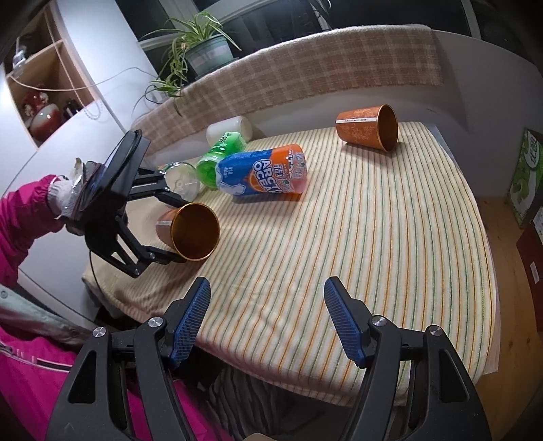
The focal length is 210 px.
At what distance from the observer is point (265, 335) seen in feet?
0.543

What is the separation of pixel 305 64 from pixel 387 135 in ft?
0.682

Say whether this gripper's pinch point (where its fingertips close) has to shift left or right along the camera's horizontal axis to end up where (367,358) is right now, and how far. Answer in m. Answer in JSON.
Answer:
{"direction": "right", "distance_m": 0.035}

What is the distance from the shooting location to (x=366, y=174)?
245 mm

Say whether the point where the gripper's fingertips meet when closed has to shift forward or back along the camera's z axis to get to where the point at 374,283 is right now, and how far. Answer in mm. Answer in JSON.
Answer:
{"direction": "forward", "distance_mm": 28}

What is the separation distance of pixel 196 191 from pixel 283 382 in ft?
1.093

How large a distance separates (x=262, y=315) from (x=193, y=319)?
105 millimetres

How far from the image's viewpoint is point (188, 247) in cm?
26.3

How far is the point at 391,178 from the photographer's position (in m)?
0.223

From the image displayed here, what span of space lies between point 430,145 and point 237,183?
0.978 feet

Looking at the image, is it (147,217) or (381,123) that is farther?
(147,217)

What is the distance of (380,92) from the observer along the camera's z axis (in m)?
0.299

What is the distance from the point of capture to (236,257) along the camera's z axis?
0.241m

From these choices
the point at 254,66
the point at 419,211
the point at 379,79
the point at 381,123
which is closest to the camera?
the point at 419,211

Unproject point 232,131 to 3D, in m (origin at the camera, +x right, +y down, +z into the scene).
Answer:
(-0.076, -0.207, 0.424)

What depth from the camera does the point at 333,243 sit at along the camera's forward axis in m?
0.201

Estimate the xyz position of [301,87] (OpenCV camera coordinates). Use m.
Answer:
(0.069, -0.278, 0.350)

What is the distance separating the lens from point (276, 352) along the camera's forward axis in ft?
0.496

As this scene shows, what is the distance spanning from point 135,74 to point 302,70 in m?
0.716

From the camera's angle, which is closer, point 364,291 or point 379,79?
point 364,291

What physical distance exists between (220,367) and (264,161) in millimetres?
375

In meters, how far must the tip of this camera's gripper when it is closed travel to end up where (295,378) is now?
0.091

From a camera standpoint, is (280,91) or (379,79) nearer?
(379,79)

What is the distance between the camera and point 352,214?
0.704 ft

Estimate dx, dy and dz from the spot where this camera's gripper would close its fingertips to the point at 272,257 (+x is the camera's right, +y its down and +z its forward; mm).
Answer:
(4, -2, 91)

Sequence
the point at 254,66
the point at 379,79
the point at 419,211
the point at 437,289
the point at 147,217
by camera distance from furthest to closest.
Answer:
the point at 147,217 > the point at 254,66 > the point at 379,79 > the point at 419,211 > the point at 437,289

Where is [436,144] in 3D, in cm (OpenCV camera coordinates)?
(25.7, -12.3, 22.2)
